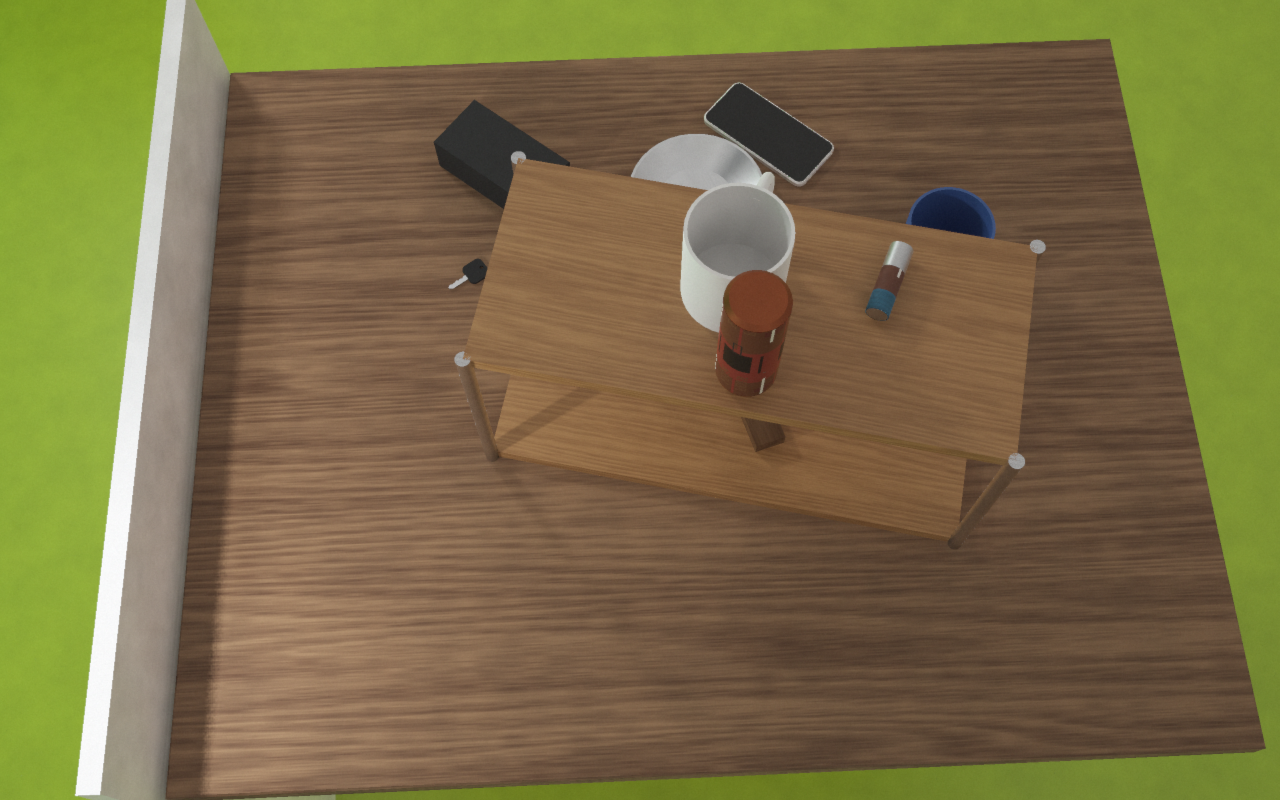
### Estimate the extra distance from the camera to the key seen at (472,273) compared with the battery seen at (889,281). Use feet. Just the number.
1

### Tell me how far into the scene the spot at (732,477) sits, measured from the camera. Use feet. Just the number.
4

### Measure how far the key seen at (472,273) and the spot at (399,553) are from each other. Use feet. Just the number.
1

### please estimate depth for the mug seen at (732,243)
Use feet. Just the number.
4

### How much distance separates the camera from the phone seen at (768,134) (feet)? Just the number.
5

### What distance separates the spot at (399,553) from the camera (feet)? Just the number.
4

